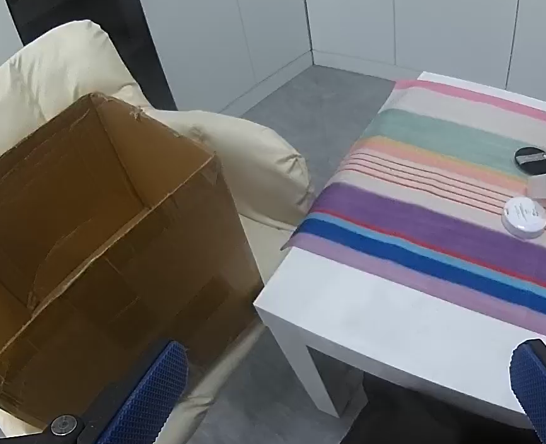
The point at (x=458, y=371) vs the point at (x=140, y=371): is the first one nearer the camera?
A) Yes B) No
B
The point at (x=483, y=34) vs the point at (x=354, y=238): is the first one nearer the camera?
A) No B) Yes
A
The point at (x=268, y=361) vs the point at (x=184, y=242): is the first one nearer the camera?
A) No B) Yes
A
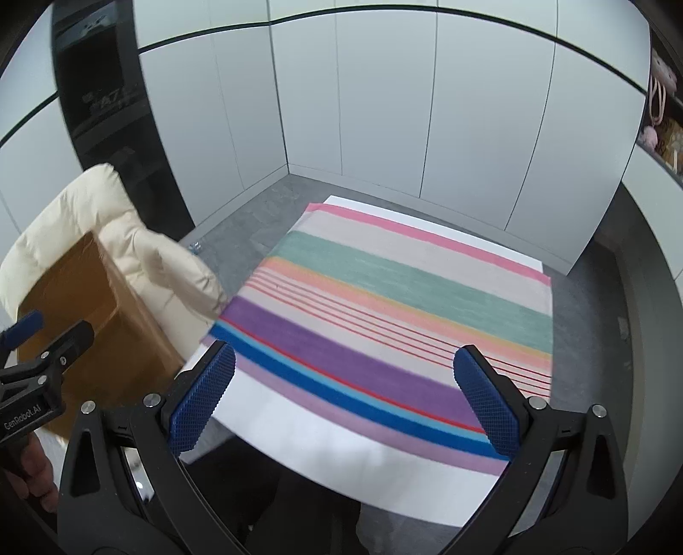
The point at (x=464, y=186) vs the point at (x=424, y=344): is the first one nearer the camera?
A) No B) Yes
A
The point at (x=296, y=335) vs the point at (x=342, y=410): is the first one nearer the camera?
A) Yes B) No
B
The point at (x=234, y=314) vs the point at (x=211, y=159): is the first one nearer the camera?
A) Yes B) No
A
